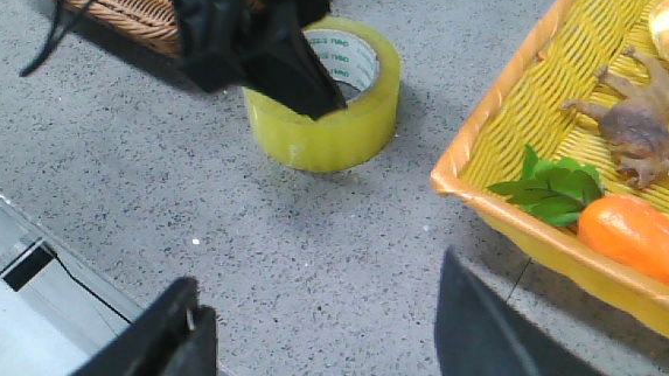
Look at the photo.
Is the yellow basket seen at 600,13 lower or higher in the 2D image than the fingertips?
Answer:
Higher.
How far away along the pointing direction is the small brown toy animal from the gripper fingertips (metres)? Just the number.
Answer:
0.242
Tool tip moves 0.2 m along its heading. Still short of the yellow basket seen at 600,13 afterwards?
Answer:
Yes.
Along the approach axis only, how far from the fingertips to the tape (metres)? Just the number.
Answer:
0.321
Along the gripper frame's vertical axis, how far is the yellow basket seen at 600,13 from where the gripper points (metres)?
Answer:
up by 0.020
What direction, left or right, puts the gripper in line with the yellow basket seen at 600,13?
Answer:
right
